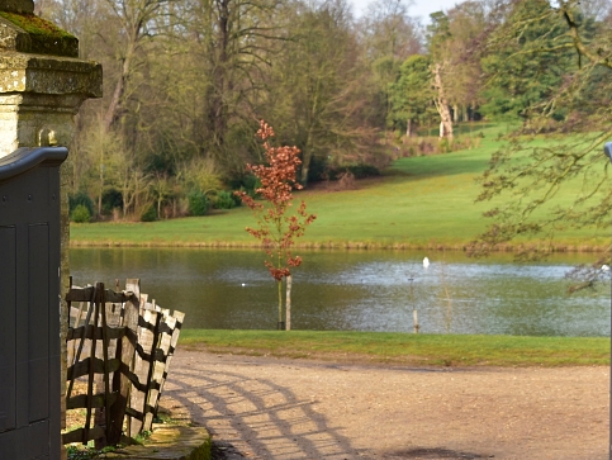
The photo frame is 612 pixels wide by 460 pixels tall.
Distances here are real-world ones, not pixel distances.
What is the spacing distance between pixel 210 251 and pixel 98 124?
8.88 metres

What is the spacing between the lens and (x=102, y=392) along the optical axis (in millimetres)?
8552

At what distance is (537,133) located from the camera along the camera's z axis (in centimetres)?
1931

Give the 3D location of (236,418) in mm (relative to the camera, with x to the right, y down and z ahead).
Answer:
(-692, 1876, 12433)

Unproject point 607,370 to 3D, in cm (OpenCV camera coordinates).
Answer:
(398, 186, 1677)

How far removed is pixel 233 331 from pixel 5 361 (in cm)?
1471

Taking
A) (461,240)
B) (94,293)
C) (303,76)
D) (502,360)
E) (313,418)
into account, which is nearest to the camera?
(94,293)

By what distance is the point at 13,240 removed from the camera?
16.0 ft

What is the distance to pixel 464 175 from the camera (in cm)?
6595

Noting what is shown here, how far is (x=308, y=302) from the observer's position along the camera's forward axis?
96.4 ft

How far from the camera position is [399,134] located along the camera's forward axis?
74843 millimetres

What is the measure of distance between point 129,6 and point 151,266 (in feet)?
46.6

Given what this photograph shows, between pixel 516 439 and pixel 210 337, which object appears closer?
pixel 516 439

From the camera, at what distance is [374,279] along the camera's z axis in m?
34.5

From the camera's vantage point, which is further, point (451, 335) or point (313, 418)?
point (451, 335)

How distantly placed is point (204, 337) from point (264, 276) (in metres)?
16.4

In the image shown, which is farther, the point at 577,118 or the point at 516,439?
the point at 577,118

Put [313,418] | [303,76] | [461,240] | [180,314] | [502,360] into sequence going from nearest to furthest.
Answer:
[180,314] → [313,418] → [502,360] → [461,240] → [303,76]

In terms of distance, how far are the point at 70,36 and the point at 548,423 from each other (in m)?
8.37

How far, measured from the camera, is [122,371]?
8.89 m

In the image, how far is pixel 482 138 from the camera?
78.8 m

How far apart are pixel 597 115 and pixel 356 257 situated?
22947 mm

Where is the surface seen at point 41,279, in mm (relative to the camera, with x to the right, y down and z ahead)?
(-1081, 201, 5096)
